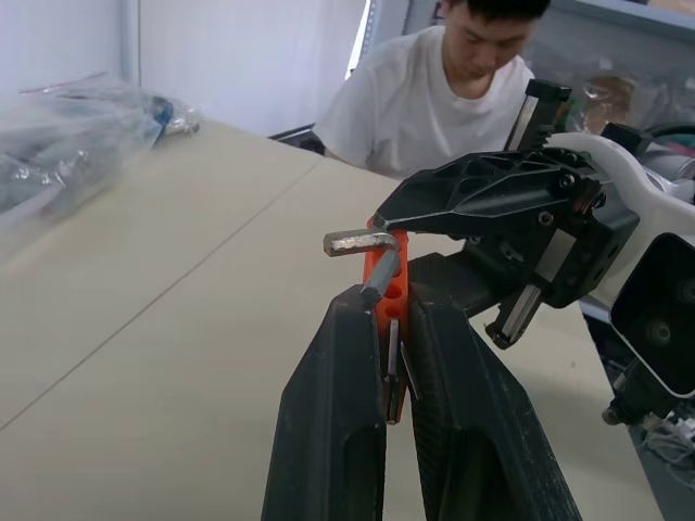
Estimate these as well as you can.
Which is further off, the person @ (434, 91) or the spot at (99, 212)?
The person @ (434, 91).
Is distance camera to the spot at (497, 199) smaller than 20 cm? True or false?
True.
the spot at (137, 98) or the spot at (581, 144) nearer to camera
The spot at (581, 144).
